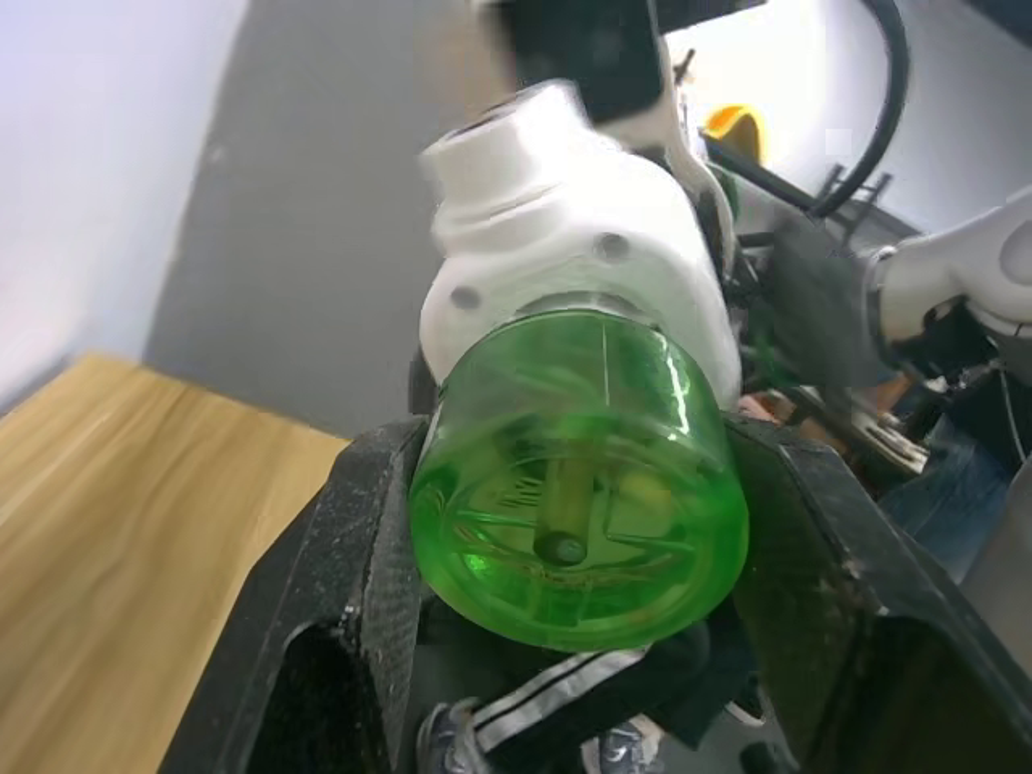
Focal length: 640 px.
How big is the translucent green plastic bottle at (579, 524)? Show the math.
Real span ≈ 5.0 cm
Opposite edges: (556, 311), (593, 648)
Apparent span = √((593 − 556)² + (648 − 311)²) = 339 px
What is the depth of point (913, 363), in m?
0.290
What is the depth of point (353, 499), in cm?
7.2
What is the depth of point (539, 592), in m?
0.090
